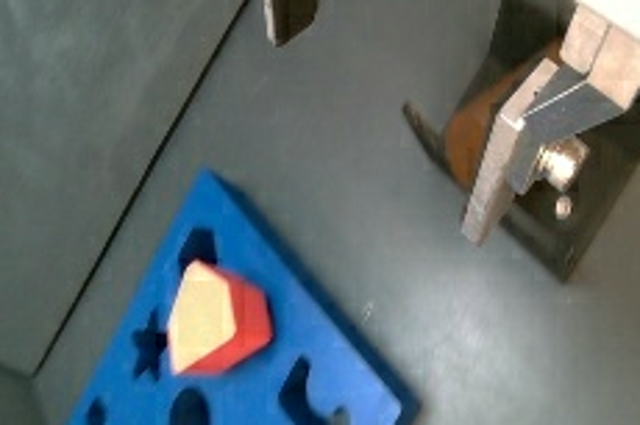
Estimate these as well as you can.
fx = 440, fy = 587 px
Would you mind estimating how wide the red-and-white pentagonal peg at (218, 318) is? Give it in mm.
65 millimeters
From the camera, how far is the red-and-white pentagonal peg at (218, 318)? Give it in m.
0.278 meters
